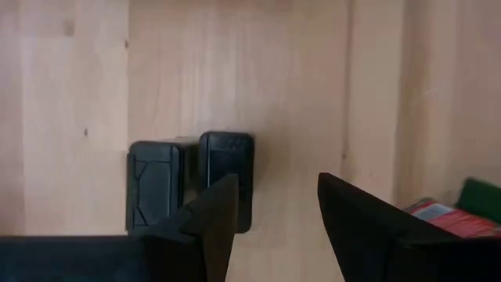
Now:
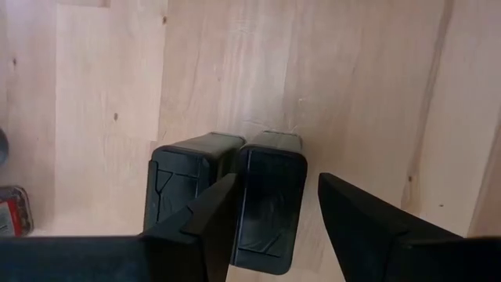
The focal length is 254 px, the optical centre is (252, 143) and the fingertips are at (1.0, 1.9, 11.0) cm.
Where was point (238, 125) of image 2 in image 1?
[199, 128]
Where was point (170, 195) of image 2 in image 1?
[147, 180]
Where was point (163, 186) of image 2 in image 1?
[140, 173]
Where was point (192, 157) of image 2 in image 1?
[164, 146]
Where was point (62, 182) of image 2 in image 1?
[32, 196]
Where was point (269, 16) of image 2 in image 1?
[217, 36]
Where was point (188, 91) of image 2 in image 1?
[152, 104]
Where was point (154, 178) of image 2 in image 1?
[132, 168]
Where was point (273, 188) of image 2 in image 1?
[230, 162]
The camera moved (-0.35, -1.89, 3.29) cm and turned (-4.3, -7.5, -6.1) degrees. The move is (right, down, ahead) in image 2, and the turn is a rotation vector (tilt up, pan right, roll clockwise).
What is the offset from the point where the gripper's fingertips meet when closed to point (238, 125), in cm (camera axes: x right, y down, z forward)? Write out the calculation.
Match in image 1: (199, 128)
Lens distortion: small
Without the rotation = (199, 128) rotated by (4.3, 7.5, 6.1) degrees = (236, 105)
Disparity in y = 105 − 125 = -20 px
Pixels from centre = 105 − 143 = -38 px
Depth = (focal length × move down − pixels from centre × move ahead) ÷ disparity = (254 × (-1.89) − (-38) × 3.29) ÷ (-20) = (-480.06 − (-125.02)) ÷ (-20) = -355.04 ÷ (-20) = 17.8 cm
Right of the camera = (x − centre x) × depth ÷ focal length = (238 − 252) × 17.8 ÷ 254 = -1.0 cm
Down from the camera = (y − centre y) × depth ÷ focal length = (125 − 143) × 17.8 ÷ 254 = -1.3 cm
From the fingertips = (right, down, depth) − fingertips = (-1.0, -1.3, 17.8) − (1.0, 1.9, 11.0) = (-2.0, -3.2, 6.8) cm
Is that point where the fingertips would close? no
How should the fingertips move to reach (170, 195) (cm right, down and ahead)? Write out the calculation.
Match in image 1: (147, 180)
Lens distortion: small
Without the rotation = (147, 180) rotated by (4.3, 7.5, 6.1) degrees = (182, 150)
Disparity in y = 150 − 195 = -45 px
Pixels from centre = 150 − 143 = 7 px
Depth = (focal length × move down − pixels from centre × move ahead) ÷ disparity = (254 × (-1.89) − 7 × 3.29) ÷ (-45) = (-480.06 − 23.03) ÷ (-45) = -503.09 ÷ (-45) = 11.2 cm
Right of the camera = (x − centre x) × depth ÷ focal length = (170 − 252) × 11.2 ÷ 254 = -3.6 cm
Down from the camera = (y − centre y) × depth ÷ focal length = (195 − 143) × 11.2 ÷ 254 = 2.3 cm
From the fingertips = (right, down, depth) − fingertips = (-3.6, 2.3, 11.2) − (1.0, 1.9, 11.0) = (-4.6, 0.4, 0.2) cm
Is that point where the fingertips would close? maybe
